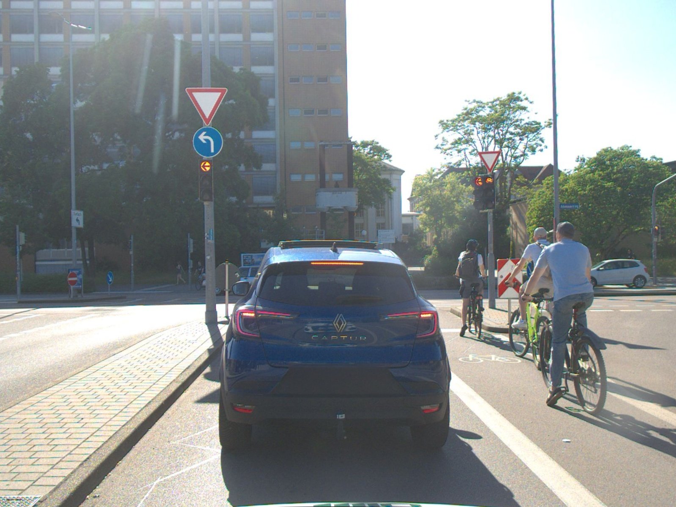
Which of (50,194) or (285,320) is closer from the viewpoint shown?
(285,320)

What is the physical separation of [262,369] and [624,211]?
41.1 meters

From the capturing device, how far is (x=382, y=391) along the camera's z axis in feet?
15.9

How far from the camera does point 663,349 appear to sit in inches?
430

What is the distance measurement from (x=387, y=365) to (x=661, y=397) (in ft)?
13.5

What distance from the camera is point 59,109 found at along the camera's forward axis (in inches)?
1930

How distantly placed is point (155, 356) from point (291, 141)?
7162cm

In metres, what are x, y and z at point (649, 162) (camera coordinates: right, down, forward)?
(19.38, -5.42, 42.66)

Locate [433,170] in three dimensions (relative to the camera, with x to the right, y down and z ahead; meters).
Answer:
(10.14, -8.40, 72.30)

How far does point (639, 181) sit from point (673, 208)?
311 inches

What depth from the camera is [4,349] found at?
11.6 m

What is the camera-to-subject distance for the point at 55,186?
48819mm

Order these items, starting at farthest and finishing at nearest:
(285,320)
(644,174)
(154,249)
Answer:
(154,249)
(644,174)
(285,320)

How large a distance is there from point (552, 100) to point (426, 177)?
5320cm

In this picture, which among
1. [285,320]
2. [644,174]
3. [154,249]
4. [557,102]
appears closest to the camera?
[285,320]

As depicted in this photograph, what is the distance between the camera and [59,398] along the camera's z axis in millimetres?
6641

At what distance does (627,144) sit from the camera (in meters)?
47.7

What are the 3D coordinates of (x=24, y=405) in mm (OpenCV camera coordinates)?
(-2906, 1345, 6299)

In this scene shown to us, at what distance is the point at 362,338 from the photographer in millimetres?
4874

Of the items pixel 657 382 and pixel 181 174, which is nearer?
pixel 657 382

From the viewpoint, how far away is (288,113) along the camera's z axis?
79409mm

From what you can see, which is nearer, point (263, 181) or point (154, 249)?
point (154, 249)

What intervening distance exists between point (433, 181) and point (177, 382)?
73483 mm
